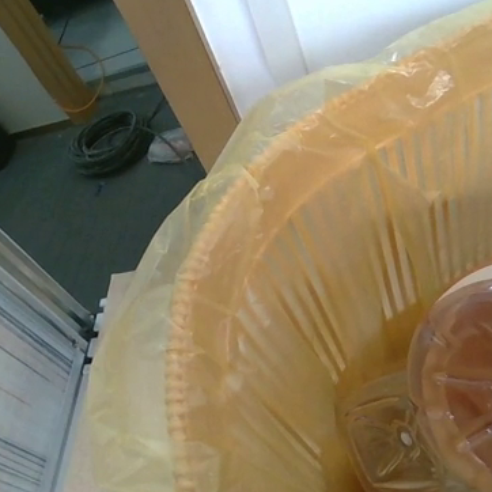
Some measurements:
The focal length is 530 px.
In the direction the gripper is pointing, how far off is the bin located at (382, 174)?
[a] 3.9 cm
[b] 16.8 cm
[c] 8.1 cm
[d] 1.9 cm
[c] 8.1 cm
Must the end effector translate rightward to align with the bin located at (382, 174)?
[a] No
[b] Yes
[b] Yes
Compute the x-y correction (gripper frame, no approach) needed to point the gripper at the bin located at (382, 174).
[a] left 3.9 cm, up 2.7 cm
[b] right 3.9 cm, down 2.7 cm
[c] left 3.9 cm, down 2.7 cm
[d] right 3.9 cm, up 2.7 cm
[d] right 3.9 cm, up 2.7 cm
